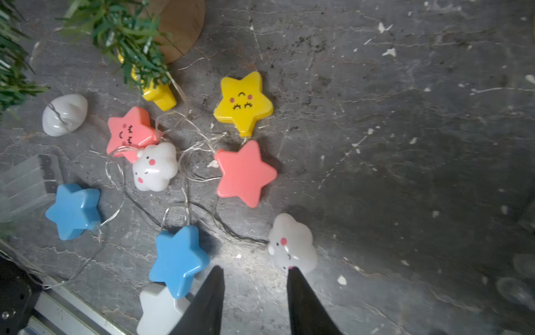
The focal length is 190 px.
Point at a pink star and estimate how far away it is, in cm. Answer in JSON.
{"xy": [248, 173], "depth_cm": 17.2}
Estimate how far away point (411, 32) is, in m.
0.174
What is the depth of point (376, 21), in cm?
18.0
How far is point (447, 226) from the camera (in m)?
0.161
